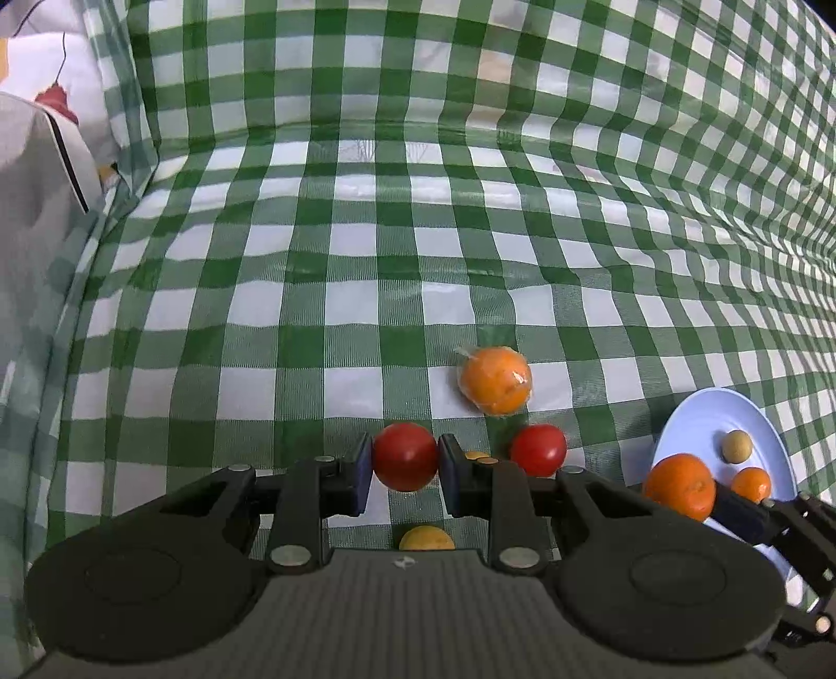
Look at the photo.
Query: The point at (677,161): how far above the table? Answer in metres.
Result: 0.048 m
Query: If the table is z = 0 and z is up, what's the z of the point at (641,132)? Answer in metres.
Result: 0.066 m
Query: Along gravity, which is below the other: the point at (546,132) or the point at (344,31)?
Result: The point at (546,132)
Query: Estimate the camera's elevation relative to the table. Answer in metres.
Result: 0.198 m
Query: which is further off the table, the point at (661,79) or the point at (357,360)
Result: The point at (661,79)
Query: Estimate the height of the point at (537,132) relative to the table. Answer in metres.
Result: 0.026 m
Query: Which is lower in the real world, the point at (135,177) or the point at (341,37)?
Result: The point at (135,177)
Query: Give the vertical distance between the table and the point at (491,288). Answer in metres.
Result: 0.000 m
